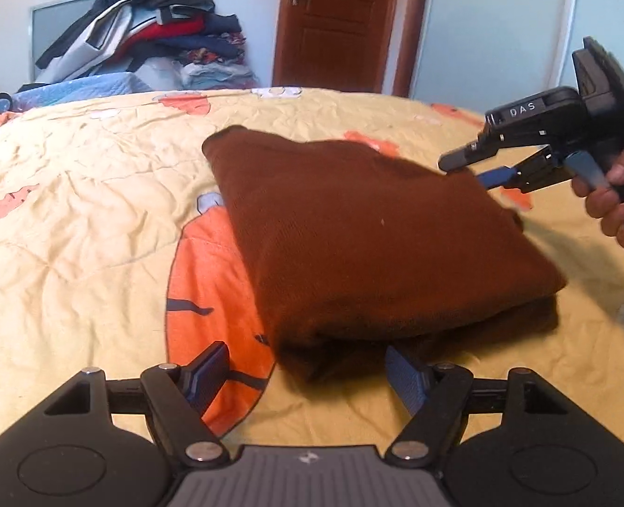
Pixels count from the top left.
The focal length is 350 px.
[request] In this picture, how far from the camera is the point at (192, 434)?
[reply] The camera is 64 millimetres from the point at (192, 434).
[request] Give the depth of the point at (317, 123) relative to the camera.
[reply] I'd estimate 525 millimetres.
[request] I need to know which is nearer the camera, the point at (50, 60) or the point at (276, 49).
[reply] The point at (50, 60) sits closer.
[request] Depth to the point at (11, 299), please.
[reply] Somewhere near 174 millimetres.
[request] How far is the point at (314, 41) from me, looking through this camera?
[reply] I'd say 2294 millimetres.
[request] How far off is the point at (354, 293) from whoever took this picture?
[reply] 161 millimetres, roughly.
